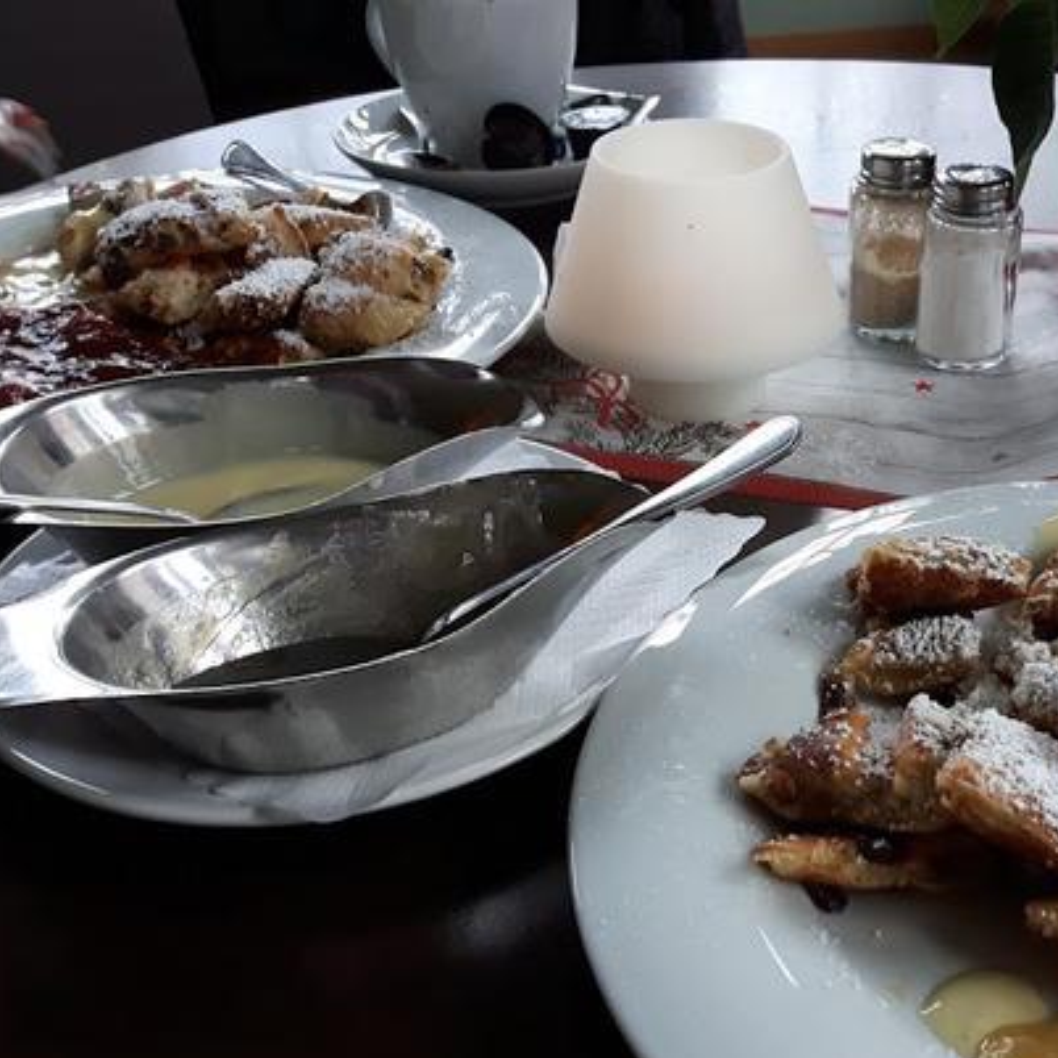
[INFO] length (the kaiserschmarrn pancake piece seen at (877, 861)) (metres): 0.053
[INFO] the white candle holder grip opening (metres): 0.095
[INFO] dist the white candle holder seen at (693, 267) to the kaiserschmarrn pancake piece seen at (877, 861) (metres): 0.247
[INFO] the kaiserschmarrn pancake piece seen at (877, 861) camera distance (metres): 0.467
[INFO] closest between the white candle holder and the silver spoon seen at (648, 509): silver spoon
